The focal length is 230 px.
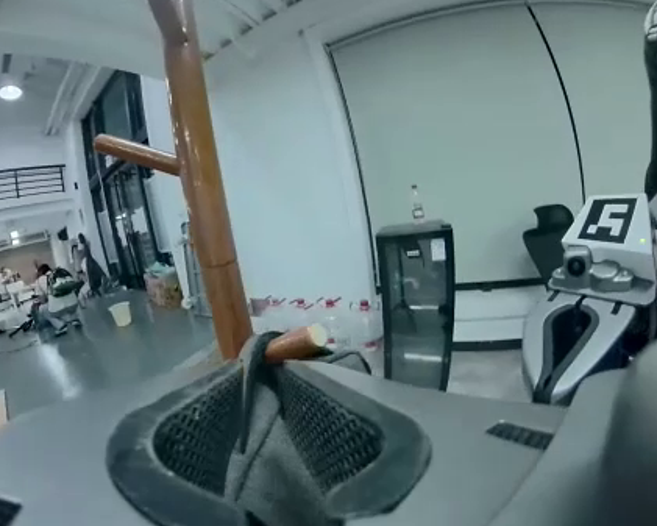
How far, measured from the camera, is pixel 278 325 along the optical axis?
2028 millimetres

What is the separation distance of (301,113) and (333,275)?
1340mm

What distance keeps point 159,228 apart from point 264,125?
2076 millimetres

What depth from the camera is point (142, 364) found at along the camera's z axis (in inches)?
56.78

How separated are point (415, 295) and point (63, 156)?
240.69 inches

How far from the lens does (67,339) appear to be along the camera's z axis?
159.3 cm

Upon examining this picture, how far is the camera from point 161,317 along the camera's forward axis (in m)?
2.237

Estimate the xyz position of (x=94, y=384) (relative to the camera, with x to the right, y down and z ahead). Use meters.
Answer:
(-1.695, 1.001, 1.117)

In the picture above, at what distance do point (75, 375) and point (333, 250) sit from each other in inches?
97.27

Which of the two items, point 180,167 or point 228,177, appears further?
point 228,177

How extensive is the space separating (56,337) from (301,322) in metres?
3.002

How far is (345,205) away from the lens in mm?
1797

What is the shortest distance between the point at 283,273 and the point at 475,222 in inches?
63.82

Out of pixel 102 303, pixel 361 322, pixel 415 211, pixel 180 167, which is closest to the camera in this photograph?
pixel 180 167

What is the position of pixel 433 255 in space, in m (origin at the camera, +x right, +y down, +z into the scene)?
(0.526, -0.035, 1.196)

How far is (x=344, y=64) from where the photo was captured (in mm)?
1643

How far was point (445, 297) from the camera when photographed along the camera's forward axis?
1234mm

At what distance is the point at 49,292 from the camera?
1.500 metres

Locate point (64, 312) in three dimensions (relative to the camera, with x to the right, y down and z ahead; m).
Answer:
(-3.124, 0.701, 1.703)

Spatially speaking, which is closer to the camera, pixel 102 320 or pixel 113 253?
pixel 102 320

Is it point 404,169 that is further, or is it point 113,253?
point 113,253

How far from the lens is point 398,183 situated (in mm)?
1837

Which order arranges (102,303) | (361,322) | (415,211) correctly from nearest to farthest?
1. (415,211)
2. (361,322)
3. (102,303)
